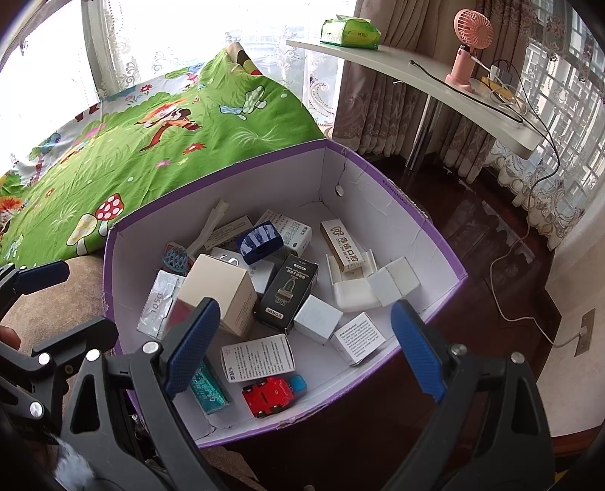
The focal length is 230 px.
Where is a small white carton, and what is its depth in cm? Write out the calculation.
Location: (316, 321)
Opposite edges: (299, 309), (334, 329)
Size in the image = √((334 - 299)² + (329 - 309)²) = 40 px
True size ≈ 4.1 cm
Depth = focal length × true size / size in the image = 230 × 4.1 / 40 = 23.6 cm
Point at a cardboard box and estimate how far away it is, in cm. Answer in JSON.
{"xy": [257, 358], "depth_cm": 19.8}
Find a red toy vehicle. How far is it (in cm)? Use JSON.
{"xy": [272, 394], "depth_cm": 17.9}
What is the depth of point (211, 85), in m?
0.417
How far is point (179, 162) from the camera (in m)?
0.274
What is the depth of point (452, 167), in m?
1.193
